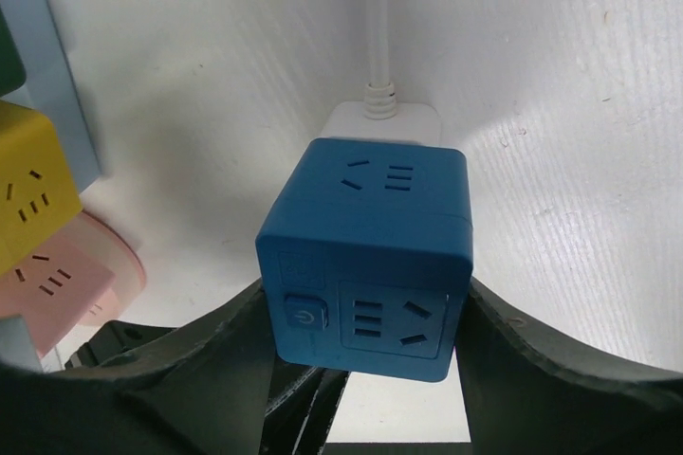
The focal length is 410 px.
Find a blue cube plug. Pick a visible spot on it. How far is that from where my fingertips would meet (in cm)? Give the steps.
Where the fingertips would meet: at (362, 279), depth ≈ 14.9 cm
Blue cube plug: at (364, 242), depth ≈ 10.6 cm
Ahead = object depth - fingertip depth = 10.6 - 14.9 = -4.3 cm
Right of the fingertips ≈ 0.1 cm
Down from the fingertips ≈ -1.5 cm
Total distance = √(ahead² + right² + down²) = √((-4.3)² + 0.1² + (-1.5)²) = 4.6 cm
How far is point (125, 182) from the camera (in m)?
0.240
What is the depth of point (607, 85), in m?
0.153
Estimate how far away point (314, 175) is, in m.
0.130
